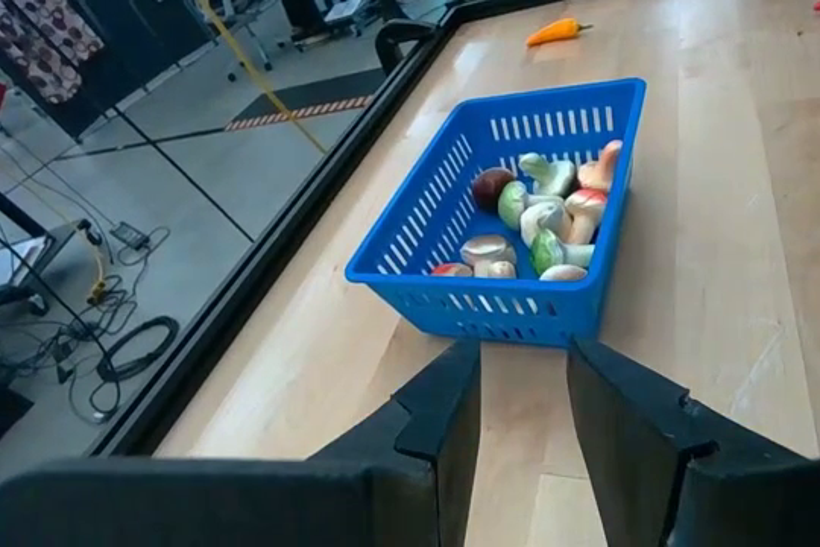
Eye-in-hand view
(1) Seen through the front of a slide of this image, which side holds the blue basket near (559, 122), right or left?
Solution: right
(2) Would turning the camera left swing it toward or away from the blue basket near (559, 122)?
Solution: away from
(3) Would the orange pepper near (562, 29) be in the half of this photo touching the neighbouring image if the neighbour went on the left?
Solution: no
